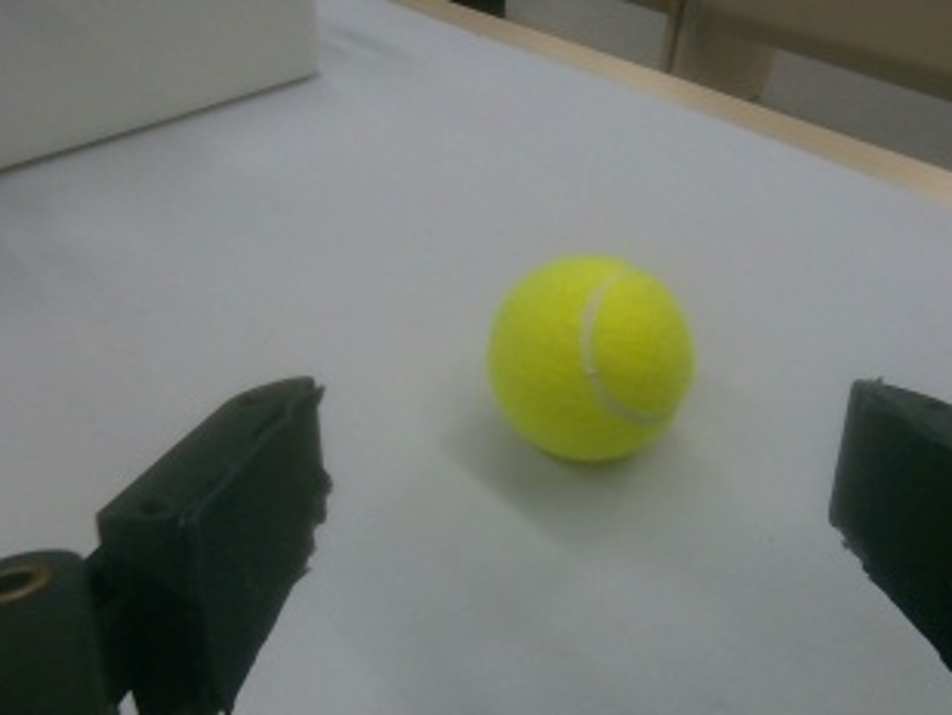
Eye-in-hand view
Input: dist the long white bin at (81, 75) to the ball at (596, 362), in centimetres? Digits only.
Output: 33.9
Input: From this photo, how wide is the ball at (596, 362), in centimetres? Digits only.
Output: 6.4
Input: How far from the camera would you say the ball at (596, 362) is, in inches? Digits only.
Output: 7.7
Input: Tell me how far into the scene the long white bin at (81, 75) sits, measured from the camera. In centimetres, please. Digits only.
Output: 35.5
